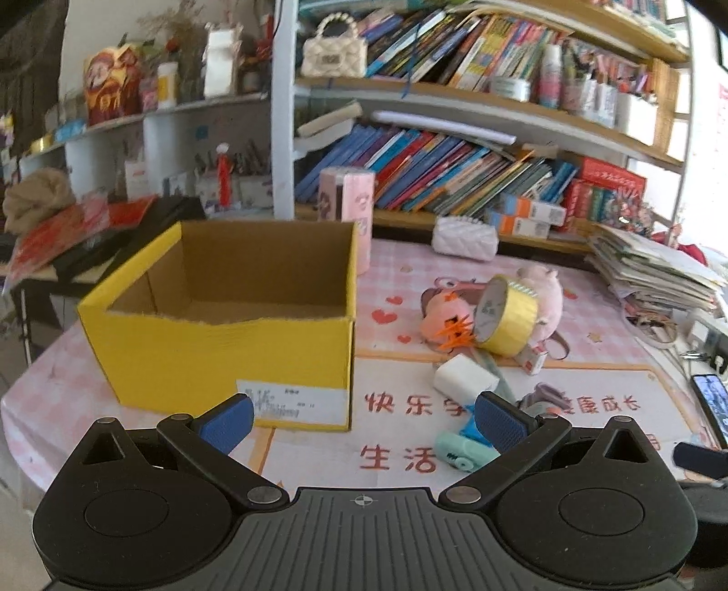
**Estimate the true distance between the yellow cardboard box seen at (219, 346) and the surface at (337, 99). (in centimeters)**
69.7 cm

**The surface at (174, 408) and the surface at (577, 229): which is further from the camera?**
the surface at (577, 229)

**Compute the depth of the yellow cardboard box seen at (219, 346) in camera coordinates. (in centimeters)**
22.7 cm

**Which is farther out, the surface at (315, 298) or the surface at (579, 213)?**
the surface at (579, 213)

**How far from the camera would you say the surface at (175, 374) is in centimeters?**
24.4 cm

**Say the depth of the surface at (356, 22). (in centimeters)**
49.7 cm

